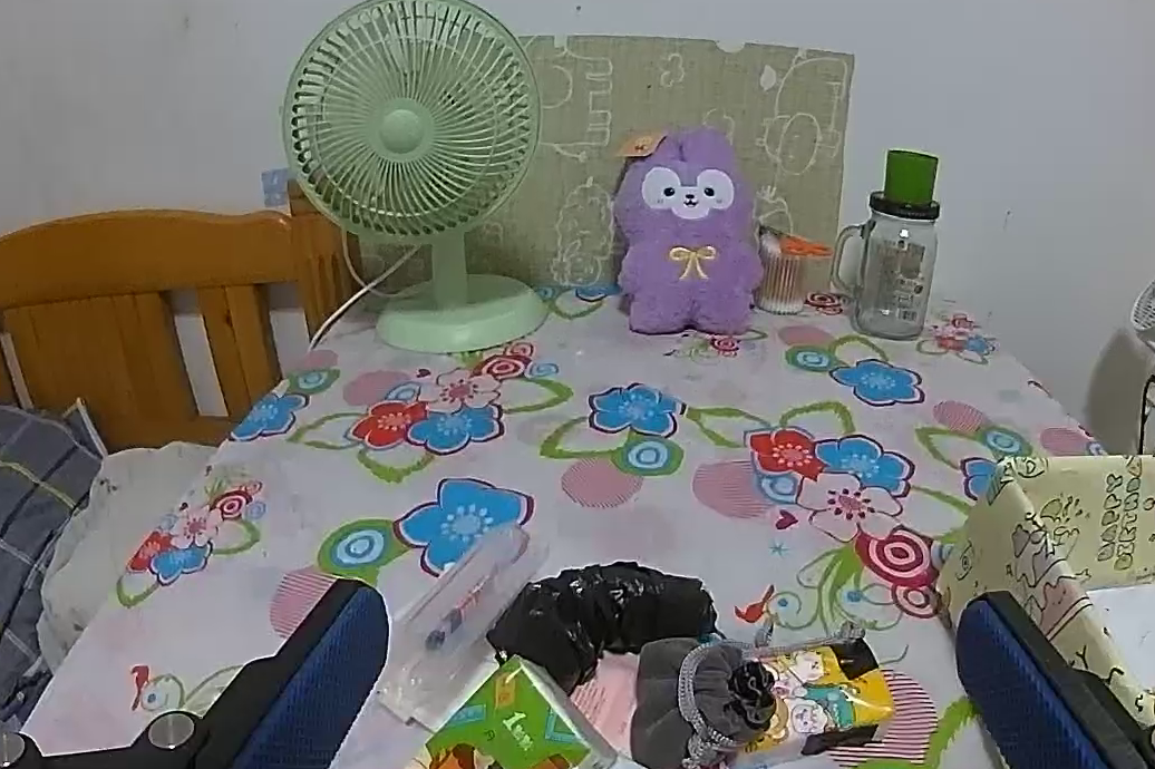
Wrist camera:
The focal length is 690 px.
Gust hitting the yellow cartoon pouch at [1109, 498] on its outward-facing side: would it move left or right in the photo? Left.
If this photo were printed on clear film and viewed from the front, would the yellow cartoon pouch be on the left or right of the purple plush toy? Right.
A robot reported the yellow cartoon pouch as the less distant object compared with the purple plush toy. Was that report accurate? Yes.
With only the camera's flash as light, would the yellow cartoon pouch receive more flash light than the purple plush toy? Yes.
